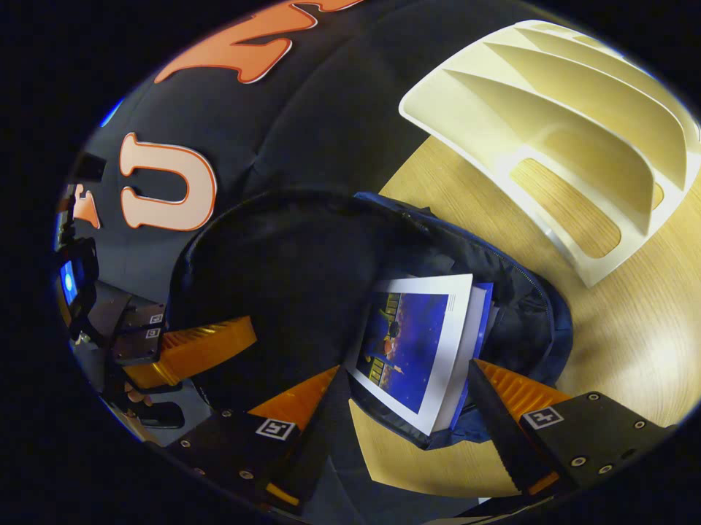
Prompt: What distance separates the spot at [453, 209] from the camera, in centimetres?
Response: 33.6 cm

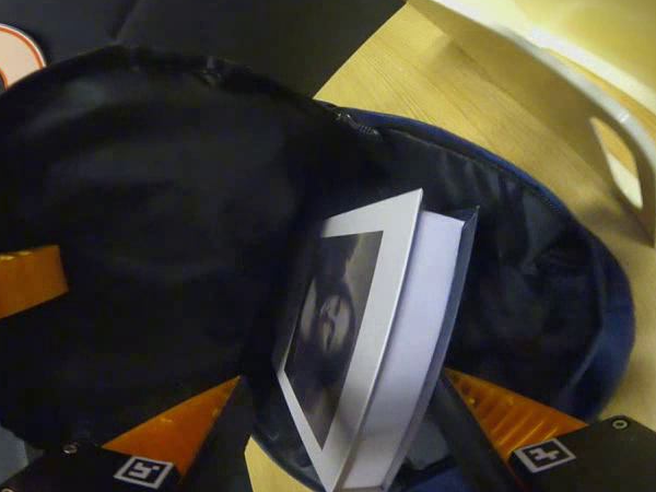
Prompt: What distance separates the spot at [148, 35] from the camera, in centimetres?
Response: 29.0 cm

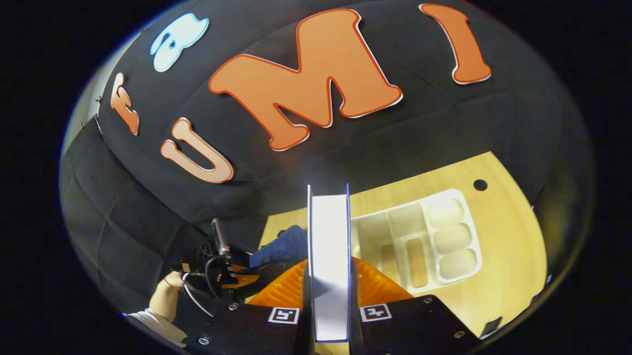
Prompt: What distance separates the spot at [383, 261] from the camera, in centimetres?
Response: 46.6 cm

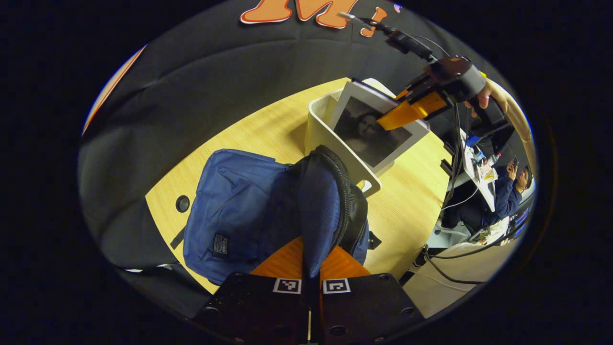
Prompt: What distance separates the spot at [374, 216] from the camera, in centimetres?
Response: 37.6 cm

